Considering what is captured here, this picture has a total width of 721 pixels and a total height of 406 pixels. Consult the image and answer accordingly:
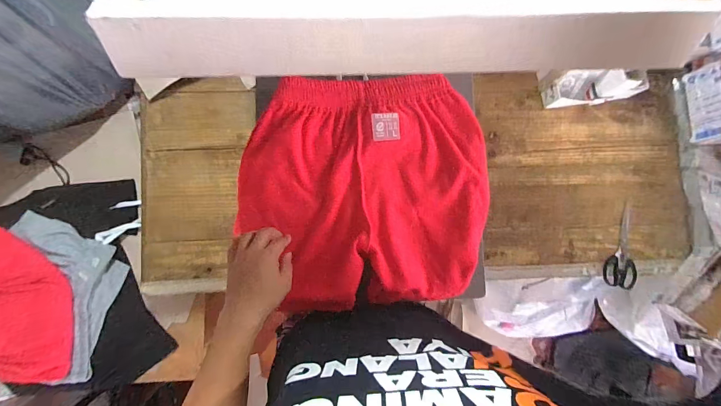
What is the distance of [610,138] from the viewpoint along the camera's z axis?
792 millimetres

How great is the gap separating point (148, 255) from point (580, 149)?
97.0 centimetres

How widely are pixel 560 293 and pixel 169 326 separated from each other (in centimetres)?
116.9

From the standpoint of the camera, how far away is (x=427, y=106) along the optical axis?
59.0cm

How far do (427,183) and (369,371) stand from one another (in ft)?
1.10

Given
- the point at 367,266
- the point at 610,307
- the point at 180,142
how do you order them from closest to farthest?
the point at 367,266
the point at 180,142
the point at 610,307

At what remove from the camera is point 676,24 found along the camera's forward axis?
8.78 inches

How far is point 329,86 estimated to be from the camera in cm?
58.9

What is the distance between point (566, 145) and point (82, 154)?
110.4cm

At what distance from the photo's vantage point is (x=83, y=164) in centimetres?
79.3

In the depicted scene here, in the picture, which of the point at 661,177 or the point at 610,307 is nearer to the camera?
the point at 661,177

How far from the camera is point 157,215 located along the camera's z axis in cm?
71.8

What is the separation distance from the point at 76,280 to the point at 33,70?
0.41 metres

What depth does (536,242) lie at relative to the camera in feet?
2.44

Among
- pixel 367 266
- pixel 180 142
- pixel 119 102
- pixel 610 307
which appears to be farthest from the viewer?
pixel 610 307

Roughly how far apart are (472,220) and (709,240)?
573mm

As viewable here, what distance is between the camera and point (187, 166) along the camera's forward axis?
2.371ft

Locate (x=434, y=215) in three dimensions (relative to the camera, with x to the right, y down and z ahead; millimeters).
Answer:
(125, 21, 583)

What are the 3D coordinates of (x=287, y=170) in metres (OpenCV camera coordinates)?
(-0.122, -0.054, 0.573)

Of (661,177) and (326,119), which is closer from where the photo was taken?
(326,119)

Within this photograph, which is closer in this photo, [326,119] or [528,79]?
[326,119]

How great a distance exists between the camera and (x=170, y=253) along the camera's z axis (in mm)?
715

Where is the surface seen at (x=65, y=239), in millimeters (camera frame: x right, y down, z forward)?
(-588, 72, 686)
